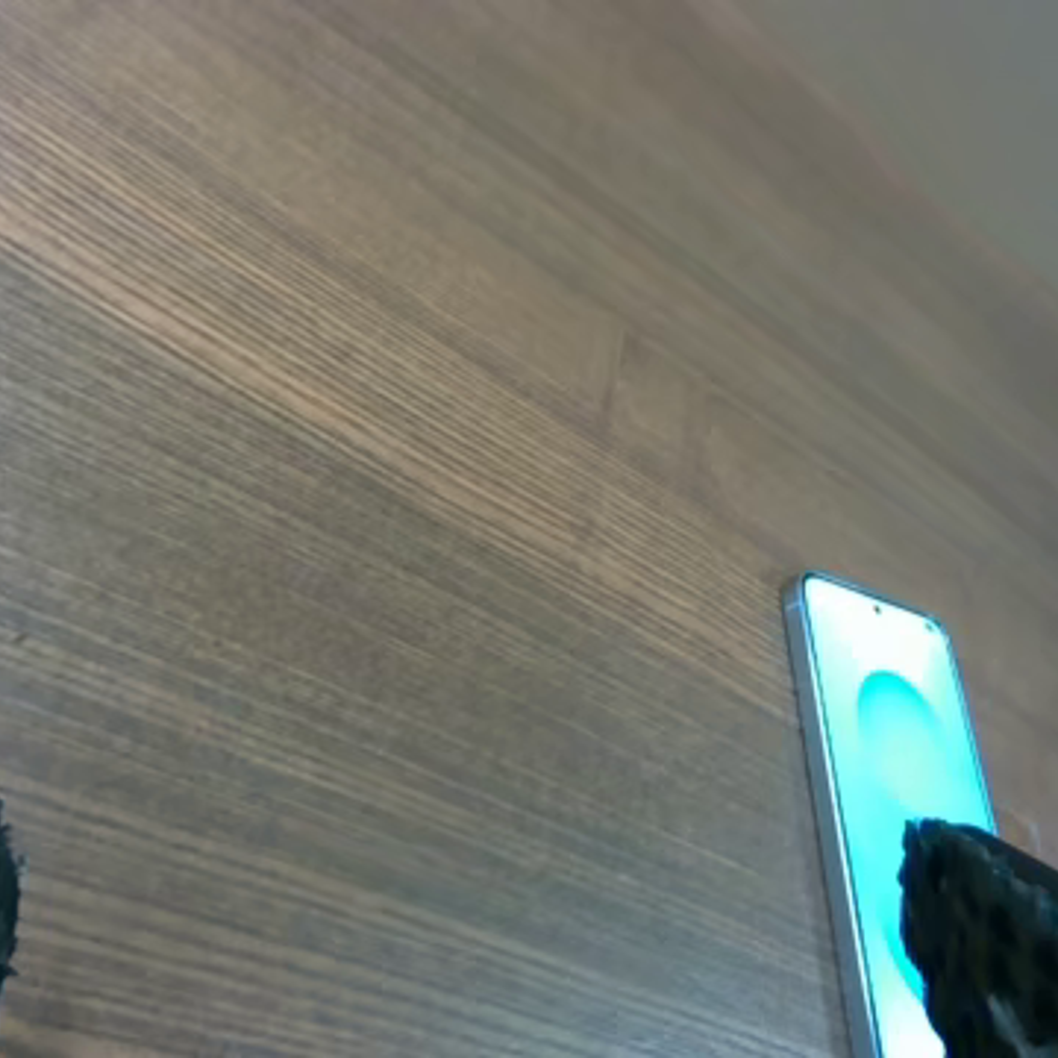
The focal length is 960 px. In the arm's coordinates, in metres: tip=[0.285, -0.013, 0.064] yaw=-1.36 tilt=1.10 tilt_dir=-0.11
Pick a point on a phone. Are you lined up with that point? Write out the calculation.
Phone: pixel (891, 745)
Spot straight below the gripper: (205, 955)
Offset right in the image ≈ 0.188 m
Offset up in the image ≈ 0.069 m
Image right, in the arm's axes = (cos(yaw), sin(yaw)) = (cos(-1.36), sin(-1.36)) = (0.209, -0.978)
Image up, in the arm's axes = (-sin(yaw), cos(yaw)) = (0.978, 0.209)
Move = offset right · image right + offset up · image up = 0.188 · (0.209, -0.978) + 0.069 · (0.978, 0.209) = (0.107, -0.169) m
Target = tip + move = (0.285, -0.013) + (0.107, -0.169) = (0.392, -0.182) m
Distance to move = √(0.107² + (-0.169)²) = 0.200 m
Lined up (within 0.02 m)? 0.200 ≥ 0.02, so no
